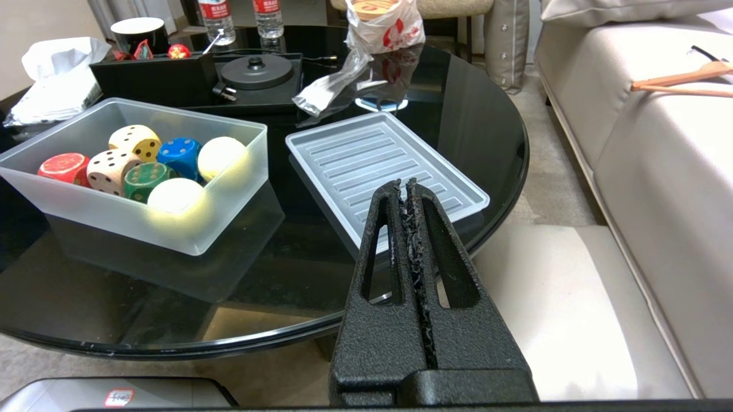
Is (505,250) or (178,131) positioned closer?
(178,131)

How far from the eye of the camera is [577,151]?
107.2cm

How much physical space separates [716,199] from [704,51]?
0.511 meters

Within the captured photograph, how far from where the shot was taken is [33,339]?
0.340 m

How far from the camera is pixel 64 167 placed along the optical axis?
0.430 metres

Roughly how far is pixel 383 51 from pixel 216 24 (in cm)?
39.3

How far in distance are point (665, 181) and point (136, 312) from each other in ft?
2.842

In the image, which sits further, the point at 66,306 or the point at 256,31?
the point at 256,31

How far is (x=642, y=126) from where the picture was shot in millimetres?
758

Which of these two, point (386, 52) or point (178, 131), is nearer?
point (178, 131)

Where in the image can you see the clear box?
(240, 143)

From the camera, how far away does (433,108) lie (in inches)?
25.38

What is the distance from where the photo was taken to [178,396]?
17.45 inches

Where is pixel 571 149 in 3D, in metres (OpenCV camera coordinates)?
(0.724, -0.201, 1.302)

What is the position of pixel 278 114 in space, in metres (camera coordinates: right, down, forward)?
(-0.151, -0.156, 0.628)

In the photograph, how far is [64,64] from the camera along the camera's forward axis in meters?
0.650

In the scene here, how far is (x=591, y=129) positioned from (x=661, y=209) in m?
0.359

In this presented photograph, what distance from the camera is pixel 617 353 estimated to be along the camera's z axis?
0.651m
